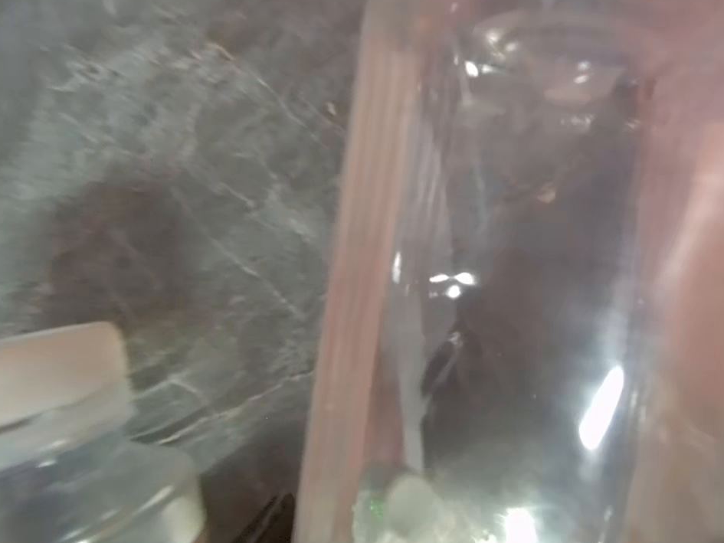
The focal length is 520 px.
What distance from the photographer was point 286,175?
5.05 inches

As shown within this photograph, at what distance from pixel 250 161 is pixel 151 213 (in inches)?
1.05

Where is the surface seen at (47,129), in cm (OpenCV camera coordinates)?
(-7.2, -3.2, 14.2)

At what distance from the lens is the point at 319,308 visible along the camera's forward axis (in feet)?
0.424

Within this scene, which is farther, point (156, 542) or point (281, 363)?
point (281, 363)

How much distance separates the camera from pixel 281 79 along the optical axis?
126 millimetres

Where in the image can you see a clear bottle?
[553, 259]

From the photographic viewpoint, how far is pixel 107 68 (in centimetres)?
13.7

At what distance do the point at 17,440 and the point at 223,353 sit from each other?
0.040 meters

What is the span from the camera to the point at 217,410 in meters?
0.138

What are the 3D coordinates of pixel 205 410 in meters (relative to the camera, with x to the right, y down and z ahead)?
(-0.035, 0.030, 0.138)

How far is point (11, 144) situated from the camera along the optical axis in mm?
144

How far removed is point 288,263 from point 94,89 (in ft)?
0.197

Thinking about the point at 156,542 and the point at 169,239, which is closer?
the point at 156,542

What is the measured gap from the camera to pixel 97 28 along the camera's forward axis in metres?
0.137

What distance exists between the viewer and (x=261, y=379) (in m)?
0.134

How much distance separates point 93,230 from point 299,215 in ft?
0.163
